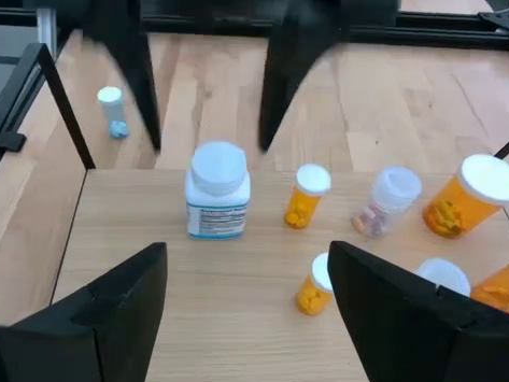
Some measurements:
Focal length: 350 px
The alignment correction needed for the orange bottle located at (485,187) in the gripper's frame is 19 cm right and 3 cm down.
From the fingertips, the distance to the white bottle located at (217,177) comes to 13 cm.
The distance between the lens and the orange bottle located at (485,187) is 26 cm.
